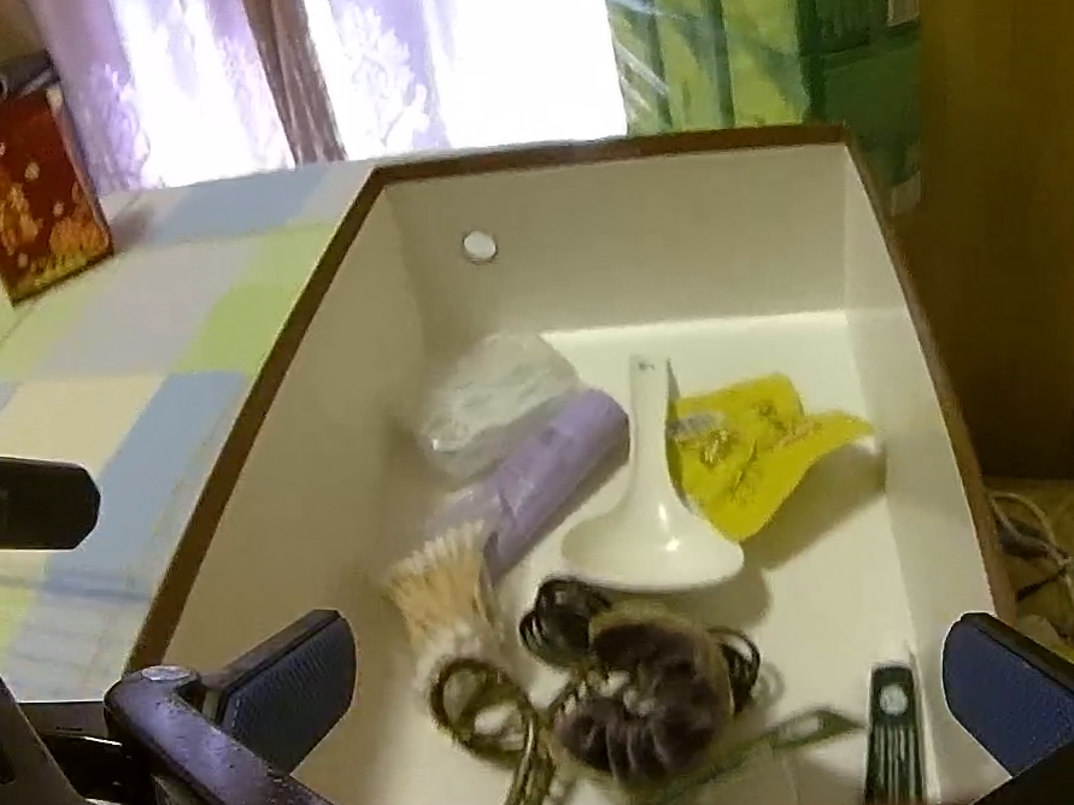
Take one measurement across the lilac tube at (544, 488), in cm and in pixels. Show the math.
Physical size ≈ 3.4 cm
Edge pixels: (511, 454), (564, 508)
Apparent size = √((564 - 511)² + (508 - 454)²) = 76 px
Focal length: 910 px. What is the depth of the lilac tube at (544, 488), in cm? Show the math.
Distance from the camera = focal length × physical size / apparent size = 910 × 3.4 / 76 = 40.7 cm
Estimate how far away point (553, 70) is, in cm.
150.1
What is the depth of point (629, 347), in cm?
49.0
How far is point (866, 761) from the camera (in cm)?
29.1
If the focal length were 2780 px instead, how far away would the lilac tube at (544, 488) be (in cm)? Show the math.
Distance from the camera = focal length × physical size / apparent size = 2780 × 3.4 / 76 = 124.4 cm
